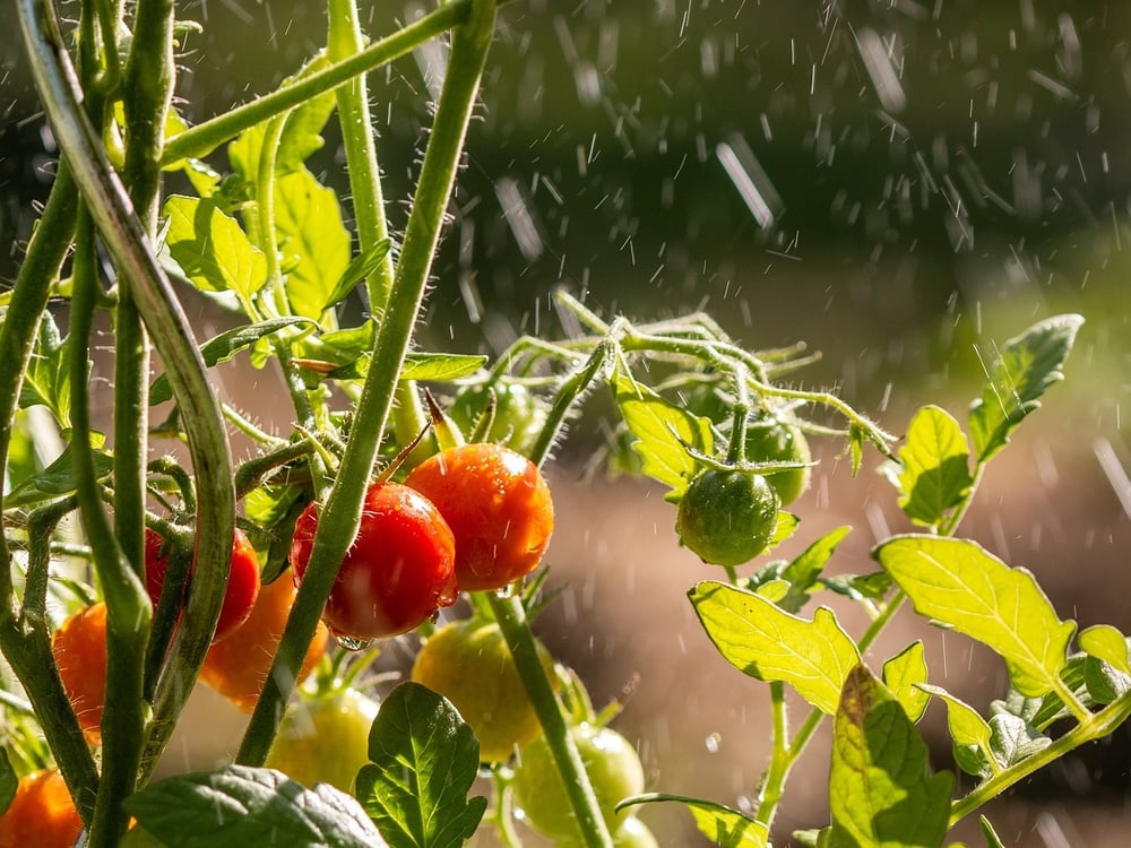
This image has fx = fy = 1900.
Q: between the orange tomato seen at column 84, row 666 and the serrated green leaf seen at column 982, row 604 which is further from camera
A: orange tomato
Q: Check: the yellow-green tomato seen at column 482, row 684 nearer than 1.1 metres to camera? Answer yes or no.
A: Yes.
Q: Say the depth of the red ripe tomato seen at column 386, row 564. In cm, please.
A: 38.2
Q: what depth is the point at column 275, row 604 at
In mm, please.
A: 446
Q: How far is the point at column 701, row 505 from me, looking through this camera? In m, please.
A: 0.430
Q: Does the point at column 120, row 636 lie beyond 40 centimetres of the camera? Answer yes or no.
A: No.
